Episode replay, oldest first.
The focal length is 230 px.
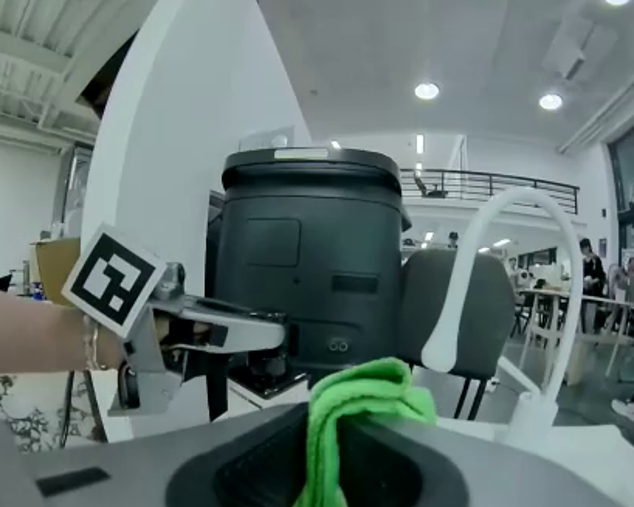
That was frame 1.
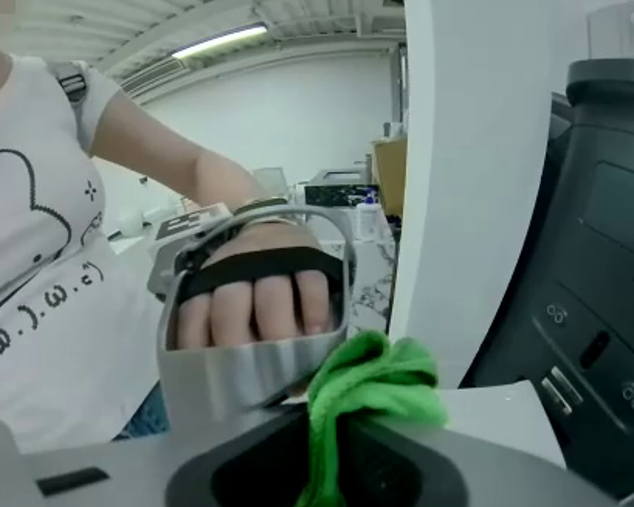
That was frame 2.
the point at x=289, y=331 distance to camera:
11.4 cm
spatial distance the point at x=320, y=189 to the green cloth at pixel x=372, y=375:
151.4 cm
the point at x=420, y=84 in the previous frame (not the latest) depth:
405.6 cm
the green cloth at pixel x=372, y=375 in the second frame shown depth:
8.8 cm
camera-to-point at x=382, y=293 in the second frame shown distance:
86.1 cm
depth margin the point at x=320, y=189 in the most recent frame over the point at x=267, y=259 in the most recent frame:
140.1 cm
